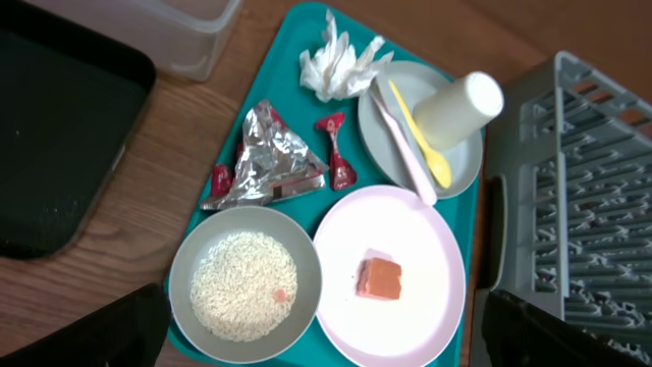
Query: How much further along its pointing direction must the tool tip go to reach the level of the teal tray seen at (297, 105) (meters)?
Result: 0.308 m
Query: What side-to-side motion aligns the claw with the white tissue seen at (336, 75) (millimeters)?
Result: right by 11 mm
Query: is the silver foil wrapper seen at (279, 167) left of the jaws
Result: yes
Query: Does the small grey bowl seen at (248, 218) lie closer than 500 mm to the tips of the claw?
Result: yes
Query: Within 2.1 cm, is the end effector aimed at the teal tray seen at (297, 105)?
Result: no
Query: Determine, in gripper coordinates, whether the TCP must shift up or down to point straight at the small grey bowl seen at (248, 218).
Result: down
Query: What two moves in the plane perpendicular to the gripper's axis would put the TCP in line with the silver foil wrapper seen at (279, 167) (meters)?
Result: left by 0.045 m, down by 0.054 m
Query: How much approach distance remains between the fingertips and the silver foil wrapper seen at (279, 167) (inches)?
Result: 8.8 in
